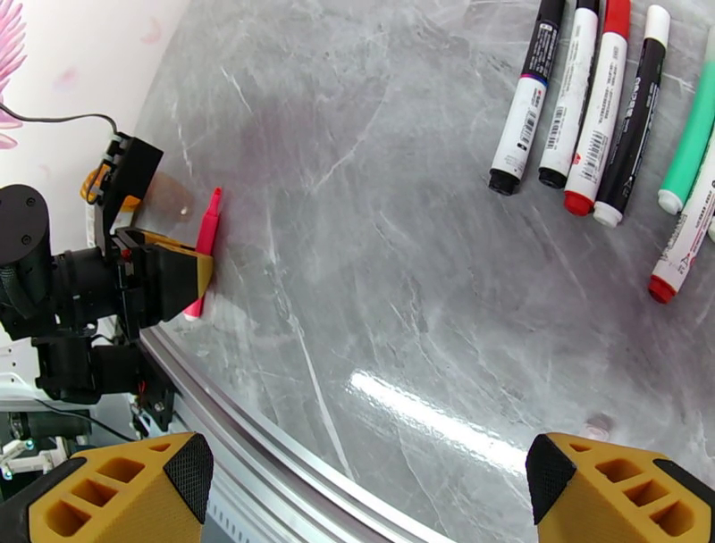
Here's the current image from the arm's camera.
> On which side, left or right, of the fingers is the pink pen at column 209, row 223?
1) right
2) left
2)
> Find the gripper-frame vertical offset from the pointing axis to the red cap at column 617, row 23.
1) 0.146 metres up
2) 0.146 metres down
1)
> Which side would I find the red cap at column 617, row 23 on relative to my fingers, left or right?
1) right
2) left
1)
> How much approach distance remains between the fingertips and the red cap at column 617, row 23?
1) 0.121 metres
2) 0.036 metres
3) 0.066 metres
1)
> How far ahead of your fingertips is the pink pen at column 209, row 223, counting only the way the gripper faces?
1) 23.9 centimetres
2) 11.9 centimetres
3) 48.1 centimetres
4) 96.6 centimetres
1)
